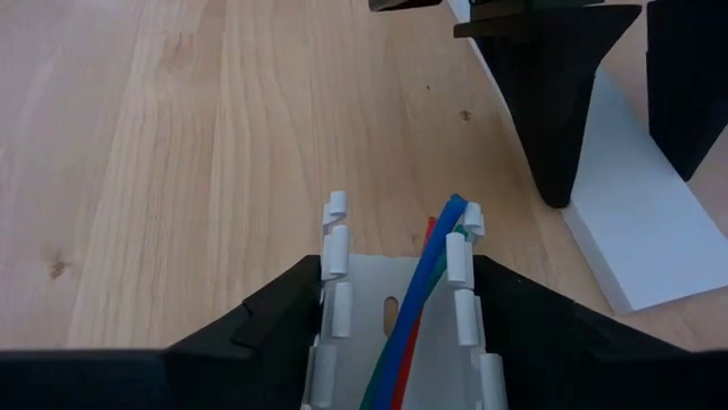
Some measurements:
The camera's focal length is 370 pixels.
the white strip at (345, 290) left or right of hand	left
